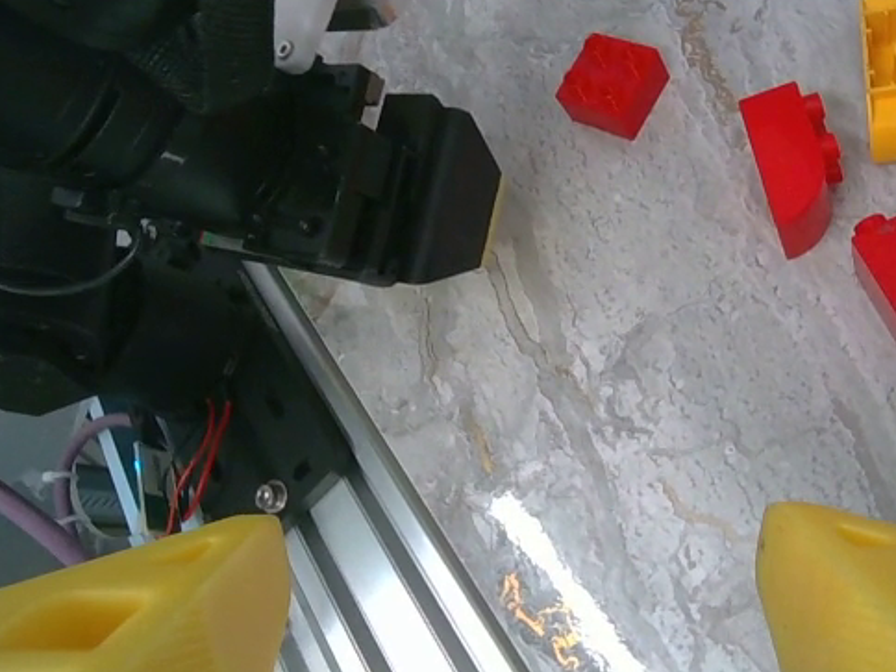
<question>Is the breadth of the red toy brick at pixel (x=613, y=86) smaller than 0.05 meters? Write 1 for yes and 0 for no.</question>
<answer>1</answer>
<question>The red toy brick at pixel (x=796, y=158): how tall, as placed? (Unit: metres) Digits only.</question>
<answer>0.032</answer>
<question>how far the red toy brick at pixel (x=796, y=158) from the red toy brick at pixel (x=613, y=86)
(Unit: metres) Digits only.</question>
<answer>0.082</answer>
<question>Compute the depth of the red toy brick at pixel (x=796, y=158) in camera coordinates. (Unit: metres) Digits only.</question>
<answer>0.223</answer>
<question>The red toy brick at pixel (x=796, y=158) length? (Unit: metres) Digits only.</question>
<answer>0.049</answer>
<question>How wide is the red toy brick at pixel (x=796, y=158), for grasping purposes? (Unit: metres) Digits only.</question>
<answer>0.026</answer>
